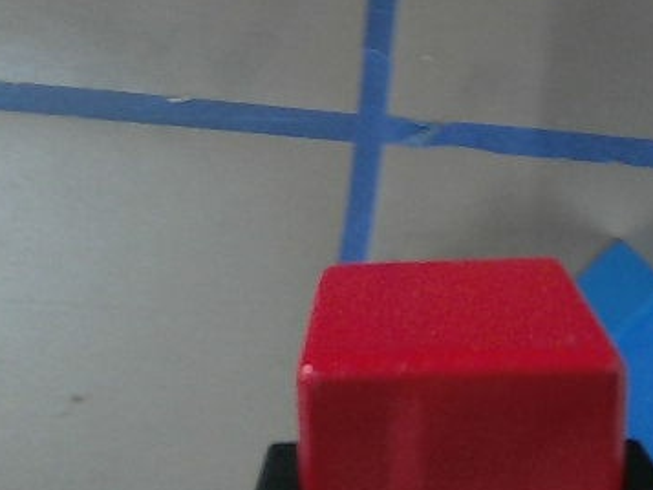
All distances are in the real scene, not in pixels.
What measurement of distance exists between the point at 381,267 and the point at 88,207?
16.0cm

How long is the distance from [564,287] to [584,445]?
32mm

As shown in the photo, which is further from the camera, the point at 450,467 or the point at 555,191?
the point at 555,191

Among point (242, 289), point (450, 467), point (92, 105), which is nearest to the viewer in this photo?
point (450, 467)

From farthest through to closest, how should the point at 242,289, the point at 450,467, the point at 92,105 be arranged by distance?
1. the point at 242,289
2. the point at 92,105
3. the point at 450,467

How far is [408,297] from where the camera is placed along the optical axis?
5.96 inches

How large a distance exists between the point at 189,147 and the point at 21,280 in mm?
77

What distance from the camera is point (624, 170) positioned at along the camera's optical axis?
28.8 cm

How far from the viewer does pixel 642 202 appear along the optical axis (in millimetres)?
292

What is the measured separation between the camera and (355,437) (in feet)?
0.423

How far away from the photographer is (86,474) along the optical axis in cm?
33.1

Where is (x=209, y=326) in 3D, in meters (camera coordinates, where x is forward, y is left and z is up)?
(0.310, 0.041, -0.029)

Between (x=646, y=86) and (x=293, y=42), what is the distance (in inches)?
4.72

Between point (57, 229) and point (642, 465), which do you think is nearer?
point (642, 465)

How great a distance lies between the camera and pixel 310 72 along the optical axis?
0.917 feet

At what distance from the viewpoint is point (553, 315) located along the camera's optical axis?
0.456 feet

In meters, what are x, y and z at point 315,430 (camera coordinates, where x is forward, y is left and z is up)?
(0.130, 0.002, -0.028)

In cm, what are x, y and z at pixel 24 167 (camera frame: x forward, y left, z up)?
(29.2, 10.1, 2.6)

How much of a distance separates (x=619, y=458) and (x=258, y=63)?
188 millimetres

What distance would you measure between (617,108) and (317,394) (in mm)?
195

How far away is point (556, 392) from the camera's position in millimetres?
125

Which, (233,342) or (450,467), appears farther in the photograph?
(233,342)

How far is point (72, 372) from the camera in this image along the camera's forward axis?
317mm
